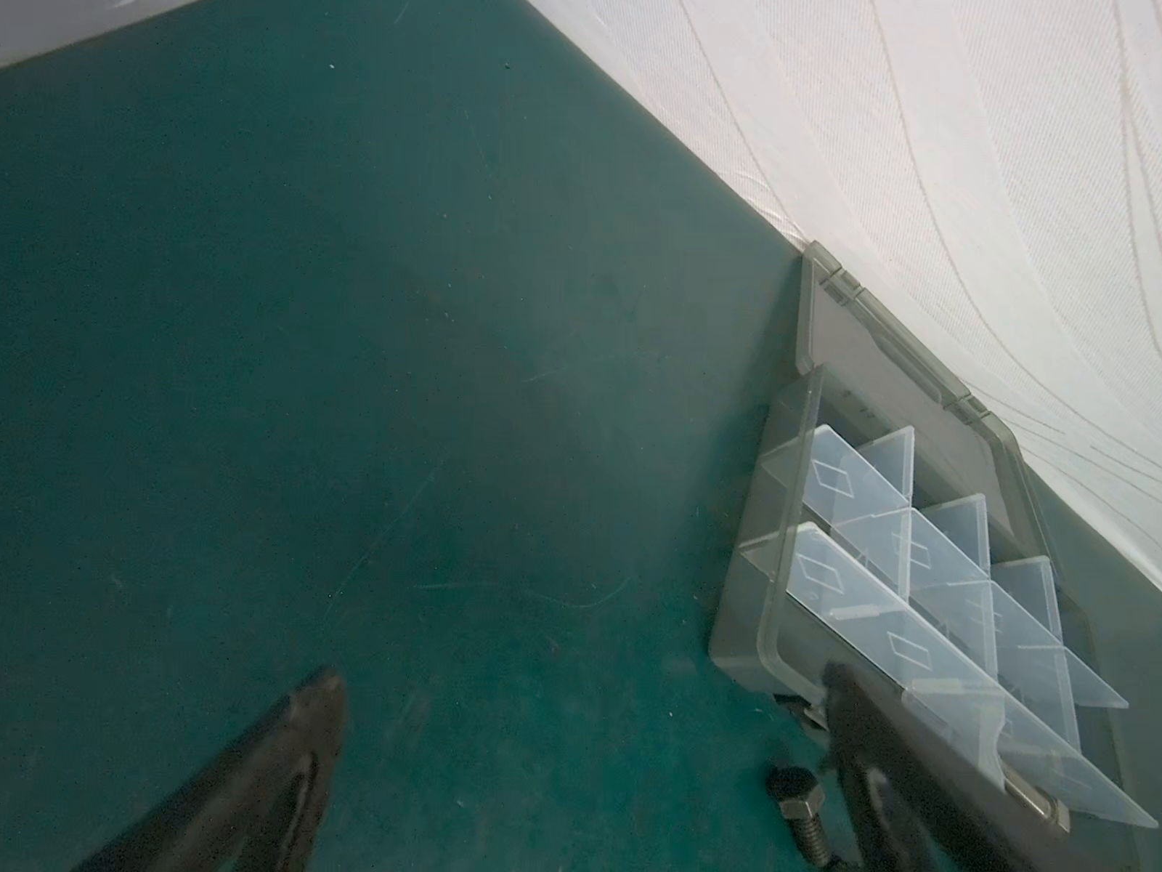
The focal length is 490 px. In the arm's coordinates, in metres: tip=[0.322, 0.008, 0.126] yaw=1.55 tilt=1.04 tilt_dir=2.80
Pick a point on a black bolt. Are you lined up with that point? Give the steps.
Black bolt: at (799, 807)
Spot straight below the gripper: (430, 704)
Error right in the picture ≈ 0.170 m
Error up in the picture ≈ -0.040 m
Picture right, in the arm's axes = (cos(yaw), sin(yaw)) = (cos(1.55), sin(1.55)) = (0.021, 1.000)
Picture up, in the arm's axes = (-sin(yaw), cos(yaw)) = (-1.000, 0.021)
Move = error right * picture right + error up * picture up = 0.170 * (0.021, 1.000) + (-0.040) * (-1.000, 0.021) = (0.044, 0.169) m
Target = tip + move = (0.322, 0.008) + (0.044, 0.169) = (0.366, 0.177) m
Length of the move = sqrt(0.044^2 + 0.169^2) = 0.175 m
Lined up (within 0.02 m)? 0.175 >= 0.02, so no
